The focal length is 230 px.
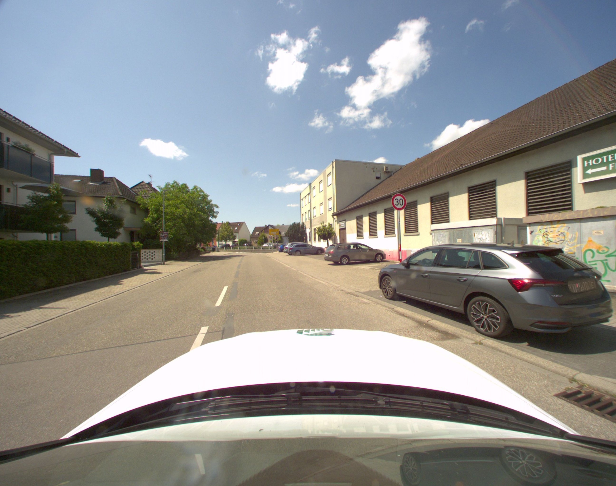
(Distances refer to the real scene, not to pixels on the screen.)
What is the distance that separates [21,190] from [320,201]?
2767 cm

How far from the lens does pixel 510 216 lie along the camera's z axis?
9617 mm

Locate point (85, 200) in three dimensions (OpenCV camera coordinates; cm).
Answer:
(-2194, -395, 2229)

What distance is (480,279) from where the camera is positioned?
376 centimetres

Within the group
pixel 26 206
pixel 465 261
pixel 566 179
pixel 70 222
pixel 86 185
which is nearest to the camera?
pixel 465 261

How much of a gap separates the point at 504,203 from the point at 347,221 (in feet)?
52.3

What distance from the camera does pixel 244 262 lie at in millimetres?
19462

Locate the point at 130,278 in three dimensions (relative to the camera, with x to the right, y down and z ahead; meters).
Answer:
(-9.48, 1.92, 11.99)

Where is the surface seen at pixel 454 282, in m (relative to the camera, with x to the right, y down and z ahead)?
(2.61, 0.75, 4.22)

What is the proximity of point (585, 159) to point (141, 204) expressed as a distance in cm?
3427

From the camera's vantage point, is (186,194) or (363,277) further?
(186,194)

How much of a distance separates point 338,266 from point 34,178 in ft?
56.2

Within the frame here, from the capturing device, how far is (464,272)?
408cm

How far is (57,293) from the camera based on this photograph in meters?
8.36

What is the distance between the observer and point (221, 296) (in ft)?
22.4

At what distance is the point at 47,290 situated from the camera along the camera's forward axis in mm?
8699

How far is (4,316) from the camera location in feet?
18.7

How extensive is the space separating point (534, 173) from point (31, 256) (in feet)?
61.2

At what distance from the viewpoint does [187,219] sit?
998 inches

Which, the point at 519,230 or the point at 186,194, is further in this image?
the point at 186,194

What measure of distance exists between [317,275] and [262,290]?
394 cm

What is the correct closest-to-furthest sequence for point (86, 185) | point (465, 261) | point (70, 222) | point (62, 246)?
point (465, 261) → point (62, 246) → point (70, 222) → point (86, 185)

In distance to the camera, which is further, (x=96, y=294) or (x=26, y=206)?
(x=26, y=206)
